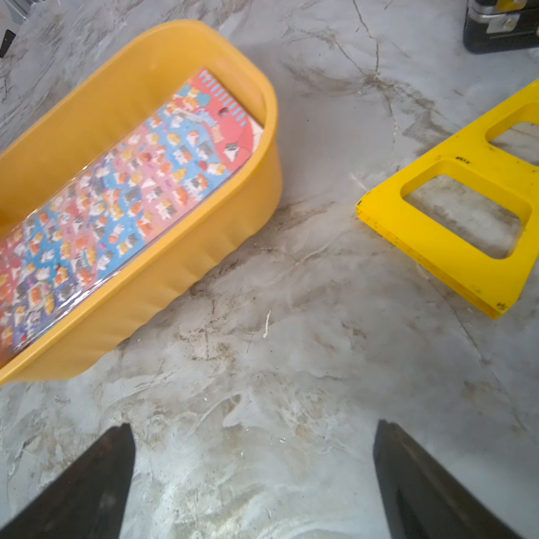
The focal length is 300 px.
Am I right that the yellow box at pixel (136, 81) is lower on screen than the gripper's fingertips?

no

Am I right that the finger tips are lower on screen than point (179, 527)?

no

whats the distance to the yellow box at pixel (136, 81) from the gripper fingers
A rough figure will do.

254 millimetres

